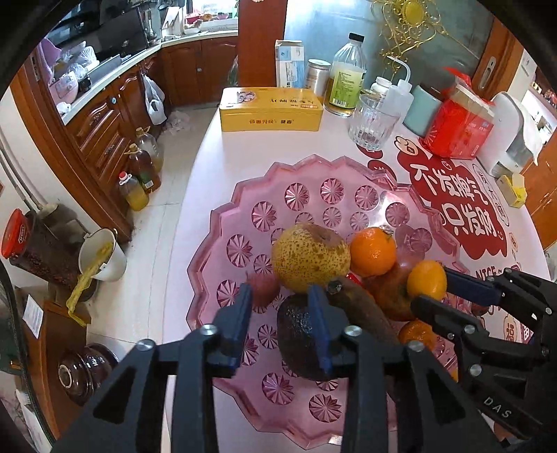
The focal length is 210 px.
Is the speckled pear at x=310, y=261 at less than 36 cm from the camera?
Yes

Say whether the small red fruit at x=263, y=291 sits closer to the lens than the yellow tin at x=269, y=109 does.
Yes

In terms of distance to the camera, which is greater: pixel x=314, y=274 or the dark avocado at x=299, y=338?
Pixel x=314, y=274

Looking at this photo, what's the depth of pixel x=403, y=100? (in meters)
0.34 m

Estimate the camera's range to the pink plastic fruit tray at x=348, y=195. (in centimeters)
23 cm

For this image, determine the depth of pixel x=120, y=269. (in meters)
0.87 m

